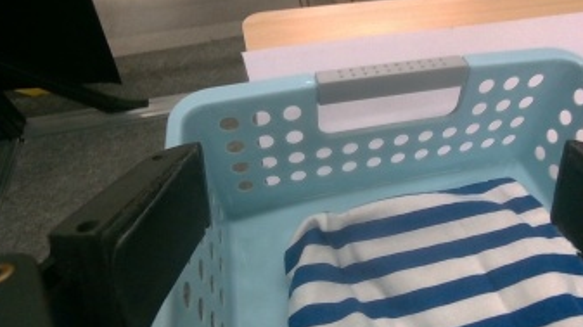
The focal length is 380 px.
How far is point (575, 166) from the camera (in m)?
0.08
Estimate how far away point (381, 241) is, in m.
0.18
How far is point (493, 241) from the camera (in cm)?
18.3
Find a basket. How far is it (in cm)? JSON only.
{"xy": [293, 172], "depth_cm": 21.2}
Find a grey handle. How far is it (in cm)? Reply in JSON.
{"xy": [391, 78], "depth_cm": 18.7}
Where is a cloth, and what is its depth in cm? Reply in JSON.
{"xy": [450, 265], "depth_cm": 17.6}
